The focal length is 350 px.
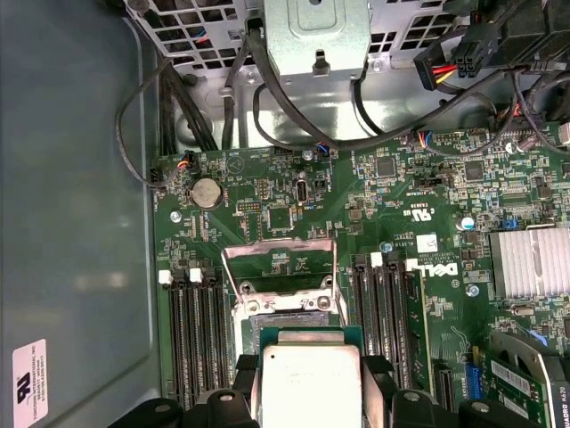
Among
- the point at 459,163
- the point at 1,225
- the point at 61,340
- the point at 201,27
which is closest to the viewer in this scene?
the point at 1,225

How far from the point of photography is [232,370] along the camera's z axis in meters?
0.236

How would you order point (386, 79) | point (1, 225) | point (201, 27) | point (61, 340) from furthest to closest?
point (386, 79), point (201, 27), point (61, 340), point (1, 225)

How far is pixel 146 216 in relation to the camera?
241 mm

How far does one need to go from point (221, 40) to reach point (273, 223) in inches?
4.82

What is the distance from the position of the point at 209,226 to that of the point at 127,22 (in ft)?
0.483

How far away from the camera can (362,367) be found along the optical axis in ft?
0.472

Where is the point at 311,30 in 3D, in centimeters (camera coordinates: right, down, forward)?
(1.2, -8.8, 16.3)

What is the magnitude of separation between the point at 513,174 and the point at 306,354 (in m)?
0.189

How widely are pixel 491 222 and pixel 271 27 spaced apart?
183mm

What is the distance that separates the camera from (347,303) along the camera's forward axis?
0.233 meters

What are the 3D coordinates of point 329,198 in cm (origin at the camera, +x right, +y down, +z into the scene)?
(3.0, -1.4, 24.0)

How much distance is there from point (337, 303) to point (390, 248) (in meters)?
0.050

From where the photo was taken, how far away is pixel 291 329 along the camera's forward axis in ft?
0.511

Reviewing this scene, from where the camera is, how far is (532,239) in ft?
0.728

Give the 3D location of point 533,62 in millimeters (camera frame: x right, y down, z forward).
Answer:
(138, -87, 194)

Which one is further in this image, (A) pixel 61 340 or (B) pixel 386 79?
(B) pixel 386 79

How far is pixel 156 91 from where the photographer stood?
264 millimetres

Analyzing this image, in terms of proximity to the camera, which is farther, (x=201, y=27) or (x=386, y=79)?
(x=386, y=79)

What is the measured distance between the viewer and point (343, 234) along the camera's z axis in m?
0.237

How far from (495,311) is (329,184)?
0.136 meters

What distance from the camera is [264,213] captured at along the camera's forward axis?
0.794 feet

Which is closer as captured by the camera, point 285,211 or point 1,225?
point 1,225
